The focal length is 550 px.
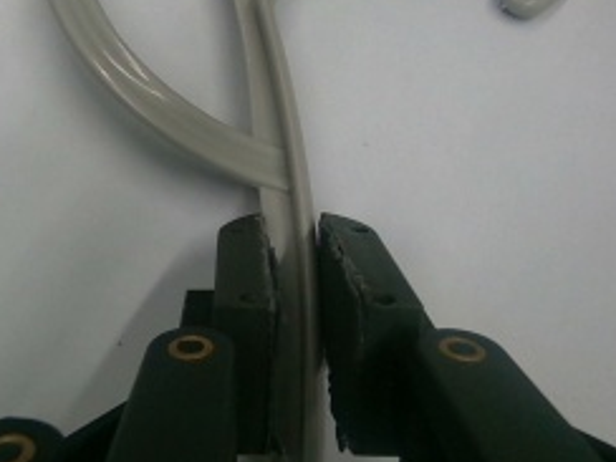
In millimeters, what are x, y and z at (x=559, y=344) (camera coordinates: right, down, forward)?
(52, 24, 121)

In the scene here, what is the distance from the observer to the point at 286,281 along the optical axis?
0.095 m

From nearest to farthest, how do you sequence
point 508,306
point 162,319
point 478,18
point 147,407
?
point 147,407
point 162,319
point 508,306
point 478,18

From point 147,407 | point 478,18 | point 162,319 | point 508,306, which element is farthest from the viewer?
point 478,18

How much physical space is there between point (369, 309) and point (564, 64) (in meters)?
0.101

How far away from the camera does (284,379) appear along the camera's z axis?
9.0 cm

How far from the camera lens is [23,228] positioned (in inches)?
4.35

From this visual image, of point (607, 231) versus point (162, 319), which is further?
point (607, 231)

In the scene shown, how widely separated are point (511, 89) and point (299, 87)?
56mm

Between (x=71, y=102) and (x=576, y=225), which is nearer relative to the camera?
(x=71, y=102)

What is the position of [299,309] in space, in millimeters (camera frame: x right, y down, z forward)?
(-2, 13, 94)

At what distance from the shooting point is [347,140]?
5.03 inches

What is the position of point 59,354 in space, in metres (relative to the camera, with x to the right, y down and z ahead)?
(-0.050, 0.025, 0.105)

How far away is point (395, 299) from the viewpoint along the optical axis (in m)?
0.078

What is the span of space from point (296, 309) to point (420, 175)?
0.167 ft

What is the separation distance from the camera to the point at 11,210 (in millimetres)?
111

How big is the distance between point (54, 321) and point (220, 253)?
45 millimetres

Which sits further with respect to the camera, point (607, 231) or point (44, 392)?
point (607, 231)

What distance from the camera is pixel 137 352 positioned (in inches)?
3.75

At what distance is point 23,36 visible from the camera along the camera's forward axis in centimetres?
11.6

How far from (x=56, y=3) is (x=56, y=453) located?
0.263 feet

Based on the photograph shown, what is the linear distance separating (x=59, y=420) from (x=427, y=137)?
99 millimetres

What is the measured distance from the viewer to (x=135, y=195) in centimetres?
9.6
